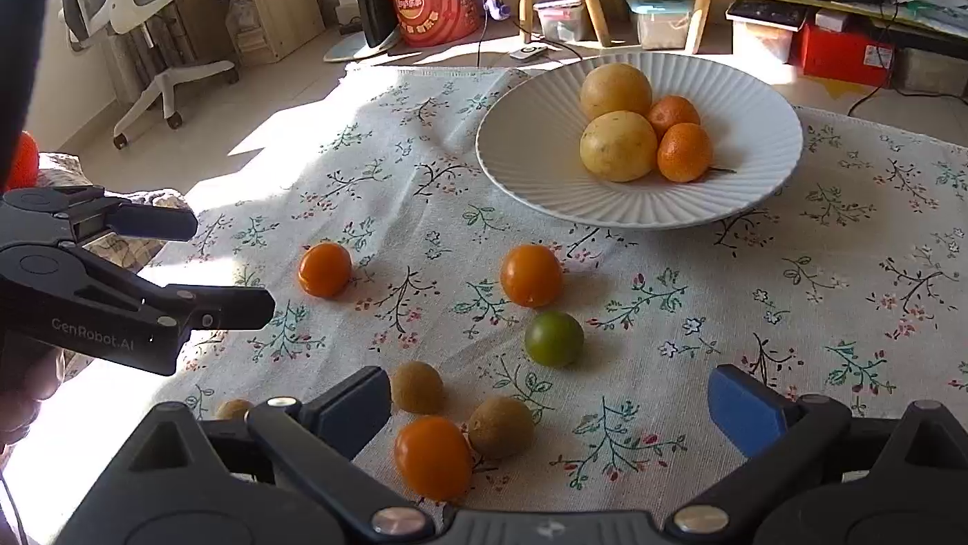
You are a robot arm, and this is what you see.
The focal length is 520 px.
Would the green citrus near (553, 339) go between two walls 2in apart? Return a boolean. true
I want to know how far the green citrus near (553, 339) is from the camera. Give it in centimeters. The camera is 23.4cm from the green citrus near (553, 339).
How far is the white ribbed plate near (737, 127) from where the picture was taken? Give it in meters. Roughly 0.329m from the viewpoint.
